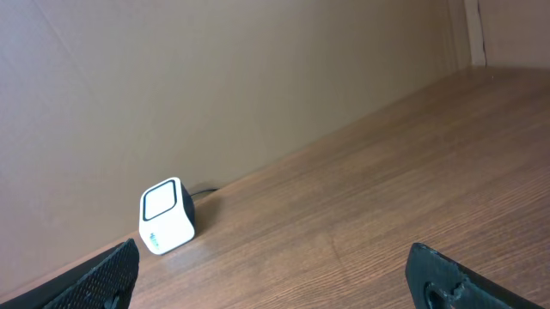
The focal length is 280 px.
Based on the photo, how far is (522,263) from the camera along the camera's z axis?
23.7 cm

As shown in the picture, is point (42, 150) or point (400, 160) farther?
point (42, 150)

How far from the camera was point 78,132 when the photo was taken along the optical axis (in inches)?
21.95

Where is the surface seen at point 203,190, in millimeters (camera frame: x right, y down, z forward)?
(-160, 85, 645)

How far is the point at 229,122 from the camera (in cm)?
59.7

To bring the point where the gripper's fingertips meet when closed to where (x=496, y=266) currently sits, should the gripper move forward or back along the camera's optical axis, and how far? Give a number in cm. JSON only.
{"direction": "forward", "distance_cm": 14.8}

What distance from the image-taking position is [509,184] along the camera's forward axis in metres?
0.311

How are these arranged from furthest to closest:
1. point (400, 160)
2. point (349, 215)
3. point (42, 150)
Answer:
point (42, 150), point (400, 160), point (349, 215)

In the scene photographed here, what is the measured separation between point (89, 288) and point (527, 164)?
0.429 meters

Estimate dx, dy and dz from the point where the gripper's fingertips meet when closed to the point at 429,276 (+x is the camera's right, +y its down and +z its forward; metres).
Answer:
(0.047, 0.002, -0.013)

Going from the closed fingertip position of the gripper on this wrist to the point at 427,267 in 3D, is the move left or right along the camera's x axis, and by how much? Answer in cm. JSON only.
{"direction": "right", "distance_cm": 4.7}

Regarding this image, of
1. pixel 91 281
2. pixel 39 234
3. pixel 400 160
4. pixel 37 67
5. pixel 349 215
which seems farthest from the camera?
pixel 39 234

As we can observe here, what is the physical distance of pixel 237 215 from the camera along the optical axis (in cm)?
50.7

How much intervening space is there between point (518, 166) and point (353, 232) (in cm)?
20.8

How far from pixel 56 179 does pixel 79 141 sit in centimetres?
10.6

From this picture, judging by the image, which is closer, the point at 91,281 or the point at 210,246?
the point at 91,281

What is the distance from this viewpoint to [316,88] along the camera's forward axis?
0.600 meters

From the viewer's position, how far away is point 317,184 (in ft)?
1.576

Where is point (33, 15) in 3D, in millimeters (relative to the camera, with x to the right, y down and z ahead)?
(-412, -239, 477)

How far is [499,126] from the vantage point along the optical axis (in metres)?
0.405

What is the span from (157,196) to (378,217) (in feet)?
1.327

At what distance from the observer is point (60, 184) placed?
59.0cm

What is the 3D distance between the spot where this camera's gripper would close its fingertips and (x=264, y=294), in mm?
266

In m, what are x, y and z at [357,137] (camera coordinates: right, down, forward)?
(0.171, -0.032, 0.565)

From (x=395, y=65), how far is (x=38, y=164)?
784 mm

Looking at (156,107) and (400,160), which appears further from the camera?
(156,107)
